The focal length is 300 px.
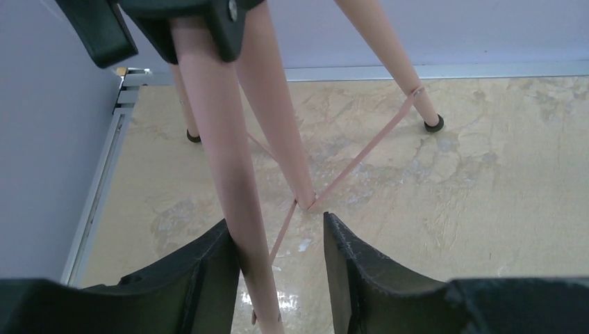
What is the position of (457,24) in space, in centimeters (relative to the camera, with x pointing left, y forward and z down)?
(-17.7, 33.0, -16.2)

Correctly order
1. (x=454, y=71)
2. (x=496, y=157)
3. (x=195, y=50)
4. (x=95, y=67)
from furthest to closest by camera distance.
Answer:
(x=95, y=67) → (x=454, y=71) → (x=496, y=157) → (x=195, y=50)

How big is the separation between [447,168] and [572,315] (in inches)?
12.66

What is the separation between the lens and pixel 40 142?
34.1cm

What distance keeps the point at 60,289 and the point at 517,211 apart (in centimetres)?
36.4

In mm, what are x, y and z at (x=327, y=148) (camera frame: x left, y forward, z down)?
(-33, 350, -25)

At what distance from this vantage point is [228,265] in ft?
0.371

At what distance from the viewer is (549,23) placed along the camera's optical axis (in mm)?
322

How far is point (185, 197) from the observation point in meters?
0.350

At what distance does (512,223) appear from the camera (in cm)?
29.6

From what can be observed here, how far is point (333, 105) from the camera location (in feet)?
1.215

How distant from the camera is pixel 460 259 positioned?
0.951ft

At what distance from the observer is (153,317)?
5.5 cm

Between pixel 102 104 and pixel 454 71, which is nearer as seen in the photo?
pixel 454 71

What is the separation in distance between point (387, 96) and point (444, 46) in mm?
91

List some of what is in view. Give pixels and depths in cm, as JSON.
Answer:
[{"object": "upright pink music stand", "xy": [223, 175], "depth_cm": 8.7}]

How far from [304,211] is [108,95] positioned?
345 millimetres

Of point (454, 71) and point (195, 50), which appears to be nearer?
point (195, 50)
